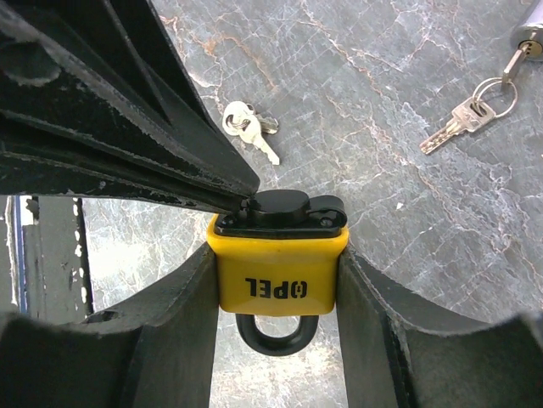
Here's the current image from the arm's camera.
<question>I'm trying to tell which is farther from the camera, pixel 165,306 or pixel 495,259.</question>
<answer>Pixel 495,259.</answer>
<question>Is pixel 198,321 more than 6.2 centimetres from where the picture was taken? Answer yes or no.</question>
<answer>Yes.</answer>
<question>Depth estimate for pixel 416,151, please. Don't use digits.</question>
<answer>Twenty-one centimetres.</answer>
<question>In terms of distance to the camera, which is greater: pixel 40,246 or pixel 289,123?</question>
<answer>Pixel 40,246.</answer>
